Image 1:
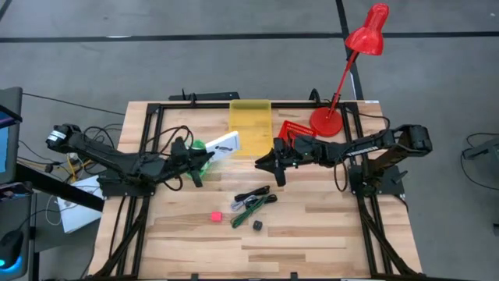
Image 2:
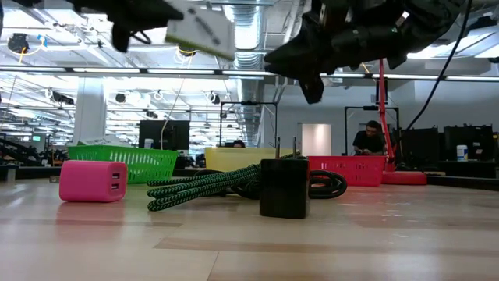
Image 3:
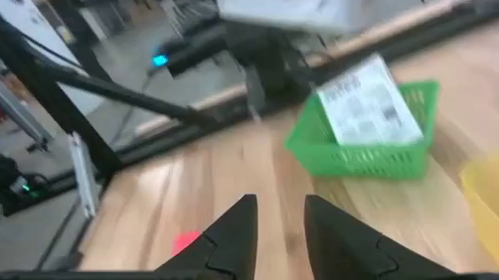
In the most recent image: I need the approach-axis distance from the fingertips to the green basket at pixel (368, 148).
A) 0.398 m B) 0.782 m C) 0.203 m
C
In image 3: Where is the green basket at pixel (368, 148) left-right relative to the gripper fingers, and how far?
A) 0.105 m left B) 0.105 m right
B
